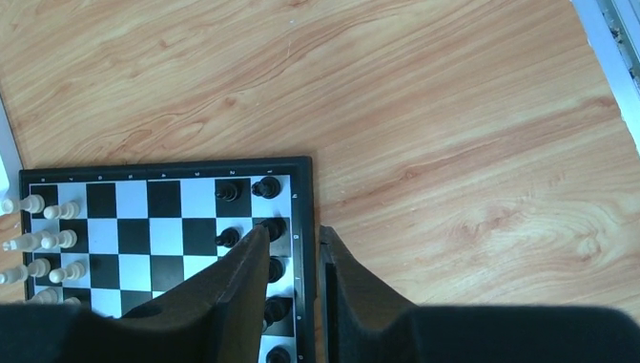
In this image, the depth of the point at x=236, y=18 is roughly 342 millimeters.
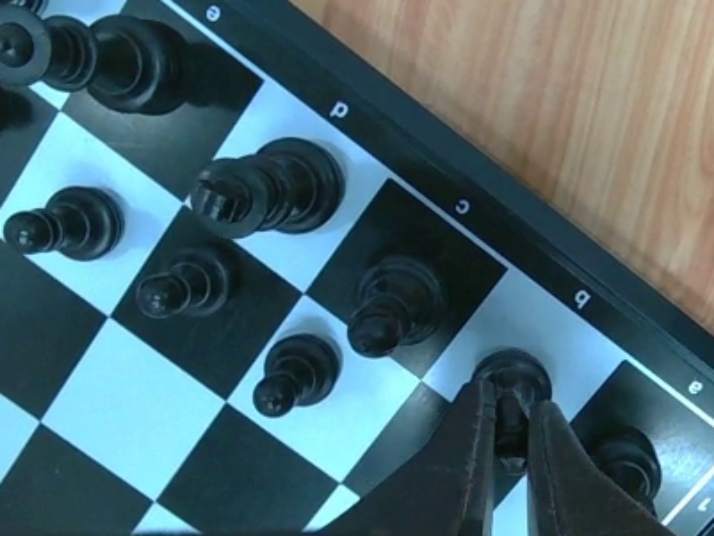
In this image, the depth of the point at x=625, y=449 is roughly 157 millimeters.
